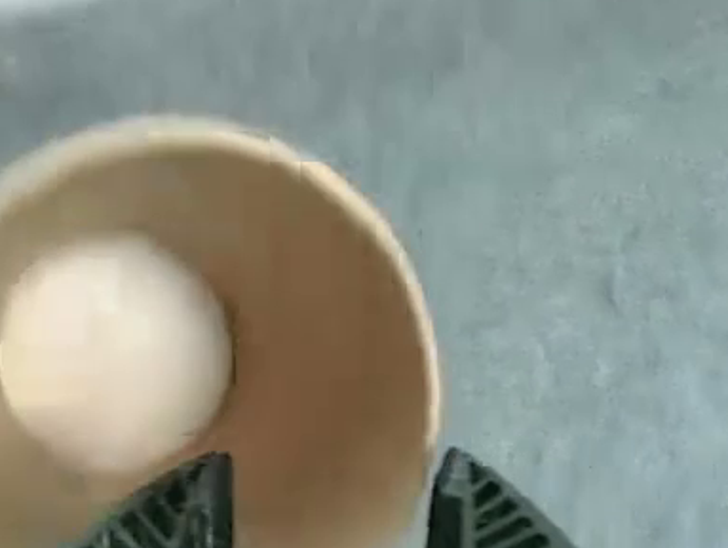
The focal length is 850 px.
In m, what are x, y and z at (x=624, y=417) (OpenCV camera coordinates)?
(0.100, 0.056, 0.339)

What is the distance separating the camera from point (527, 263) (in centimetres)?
37.1

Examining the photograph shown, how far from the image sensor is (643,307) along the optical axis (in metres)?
0.362

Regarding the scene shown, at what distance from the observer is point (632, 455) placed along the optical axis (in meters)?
0.332

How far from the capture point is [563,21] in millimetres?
435

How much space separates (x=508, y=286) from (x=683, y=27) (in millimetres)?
167

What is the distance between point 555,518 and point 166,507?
0.778ft

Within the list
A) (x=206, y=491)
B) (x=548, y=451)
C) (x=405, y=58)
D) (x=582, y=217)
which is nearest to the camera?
(x=206, y=491)

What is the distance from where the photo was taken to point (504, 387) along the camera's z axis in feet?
1.129

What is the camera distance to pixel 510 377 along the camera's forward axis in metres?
0.346

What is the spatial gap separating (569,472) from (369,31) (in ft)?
0.766

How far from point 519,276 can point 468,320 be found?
30mm

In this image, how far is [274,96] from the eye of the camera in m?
0.414

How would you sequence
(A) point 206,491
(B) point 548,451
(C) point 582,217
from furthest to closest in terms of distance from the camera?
(C) point 582,217
(B) point 548,451
(A) point 206,491

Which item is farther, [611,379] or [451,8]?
[451,8]

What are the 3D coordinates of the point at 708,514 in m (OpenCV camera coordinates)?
(0.125, 0.088, 0.321)

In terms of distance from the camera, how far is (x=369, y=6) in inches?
17.33

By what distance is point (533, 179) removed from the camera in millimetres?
391

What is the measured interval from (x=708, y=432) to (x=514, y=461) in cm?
7.4

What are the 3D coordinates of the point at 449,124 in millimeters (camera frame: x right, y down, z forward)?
(39, -69, 405)

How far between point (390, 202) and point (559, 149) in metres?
0.081

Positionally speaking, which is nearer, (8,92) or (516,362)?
(516,362)

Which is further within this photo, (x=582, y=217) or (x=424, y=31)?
(x=424, y=31)
